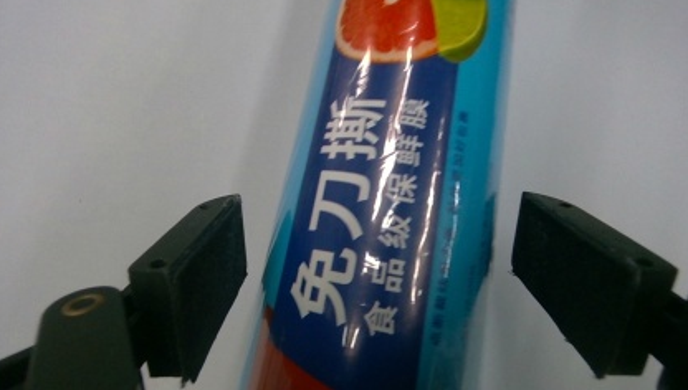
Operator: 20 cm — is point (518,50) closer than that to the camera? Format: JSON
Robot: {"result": true}
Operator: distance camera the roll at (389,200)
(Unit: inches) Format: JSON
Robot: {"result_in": 2.9}
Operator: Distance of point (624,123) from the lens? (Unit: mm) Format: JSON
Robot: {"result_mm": 134}
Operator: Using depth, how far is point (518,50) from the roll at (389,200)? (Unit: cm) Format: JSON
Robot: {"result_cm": 10.8}
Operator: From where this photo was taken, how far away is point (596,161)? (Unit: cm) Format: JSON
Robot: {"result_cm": 13.2}
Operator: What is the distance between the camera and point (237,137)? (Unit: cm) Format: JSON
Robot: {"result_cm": 14.1}
